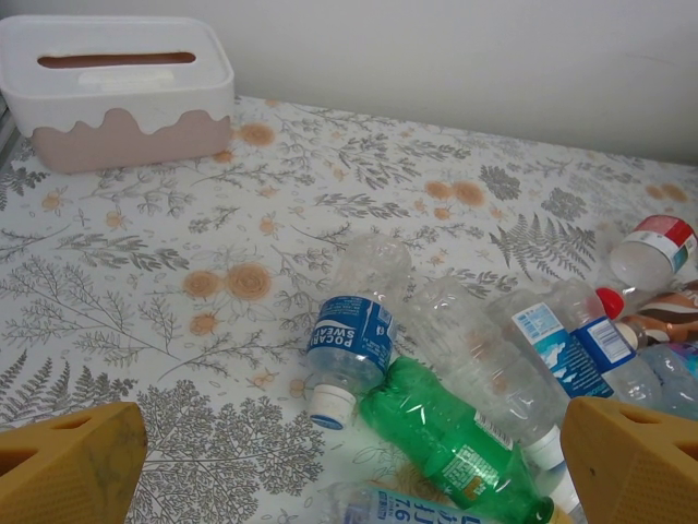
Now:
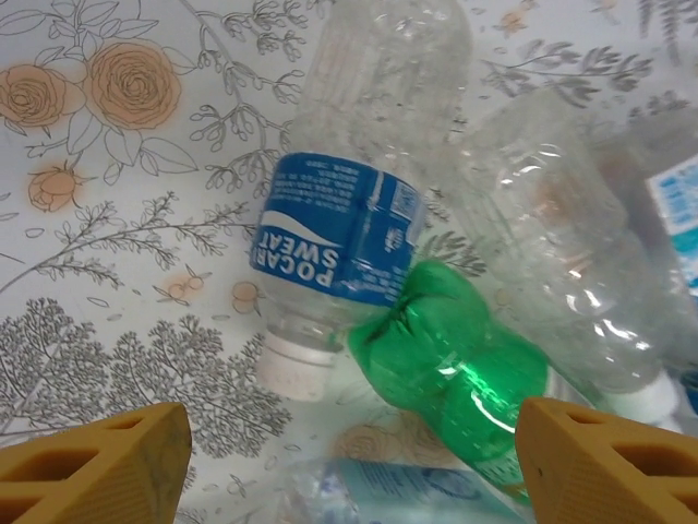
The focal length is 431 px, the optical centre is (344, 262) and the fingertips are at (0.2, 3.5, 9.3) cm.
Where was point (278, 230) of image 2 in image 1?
[324, 326]
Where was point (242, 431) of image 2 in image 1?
[290, 476]
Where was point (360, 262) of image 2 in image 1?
[364, 337]
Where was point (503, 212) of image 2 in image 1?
[434, 327]
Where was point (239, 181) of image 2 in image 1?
[297, 326]
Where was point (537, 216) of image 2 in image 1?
[451, 326]
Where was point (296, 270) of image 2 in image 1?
[334, 340]
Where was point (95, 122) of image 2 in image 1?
[228, 296]
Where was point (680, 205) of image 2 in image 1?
[531, 328]
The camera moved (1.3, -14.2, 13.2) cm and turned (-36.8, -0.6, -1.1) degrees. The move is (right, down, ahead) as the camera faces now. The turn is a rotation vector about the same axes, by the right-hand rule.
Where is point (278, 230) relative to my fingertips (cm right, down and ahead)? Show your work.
Match in image 1: (324, 326)
Lens distortion: small
Without the rotation = (324, 326) rotated by (36.8, 0.6, 1.1) degrees = (328, 29)
Parallax in y = 29 - 230 = -201 px
Pixels from centre = 29 - 262 = -233 px
Depth = (focal length * move down - pixels from centre * move ahead) / parallax = (431 * (-14.2) - (-233) * 13.2) / (-201) = (-6120.2 - (-3075.6)) / (-201) = -3044.6 / (-201) = 15.1 cm
Right of the camera = (x - centre x) * depth / focal length = (278 - 344) * 15.1 / 431 = -2.3 cm
Down from the camera = (y - centre y) * depth / focal length = (230 - 262) * 15.1 / 431 = -1.1 cm
Offset = (right, down, depth) - fingertips = (-2.3, -1.1, 15.1) - (0.2, 3.5, 9.3) = (-2.5, -4.6, 5.8) cm
Between the fingers? no
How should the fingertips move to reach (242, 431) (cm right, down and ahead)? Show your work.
Match in image 1: (290, 476)
Lens distortion: small
Without the rotation = (290, 476) rotated by (36.8, 0.6, 1.1) degrees = (298, 182)
Parallax in y = 182 - 431 = -249 px
Pixels from centre = 182 - 262 = -80 px
Depth = (focal length * move down - pixels from centre * move ahead) / parallax = (431 * (-14.2) - (-80) * 13.2) / (-249) = (-6120.2 - (-1056)) / (-249) = -5064.2 / (-249) = 20.3 cm
Right of the camera = (x - centre x) * depth / focal length = (242 - 344) * 20.3 / 431 = -4.8 cm
Down from the camera = (y - centre y) * depth / focal length = (431 - 262) * 20.3 / 431 = 8.0 cm
Offset = (right, down, depth) - fingertips = (-4.8, 8.0, 20.3) - (0.2, 3.5, 9.3) = (-5.0, 4.5, 11.0) cm
Between the fingers? no
